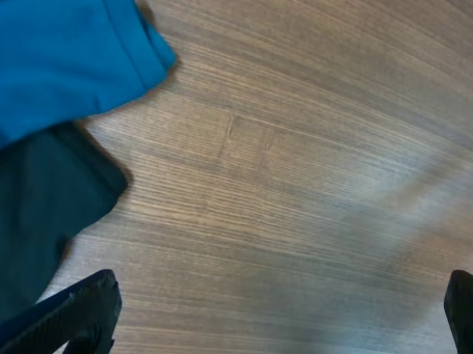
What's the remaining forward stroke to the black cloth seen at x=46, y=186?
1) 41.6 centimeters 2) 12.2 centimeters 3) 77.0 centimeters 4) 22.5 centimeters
2)
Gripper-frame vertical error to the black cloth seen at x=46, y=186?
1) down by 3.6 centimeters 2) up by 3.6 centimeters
1)
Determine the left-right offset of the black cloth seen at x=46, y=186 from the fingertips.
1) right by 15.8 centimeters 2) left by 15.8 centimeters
2)
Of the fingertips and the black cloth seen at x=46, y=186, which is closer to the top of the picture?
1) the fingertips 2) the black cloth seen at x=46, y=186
2)
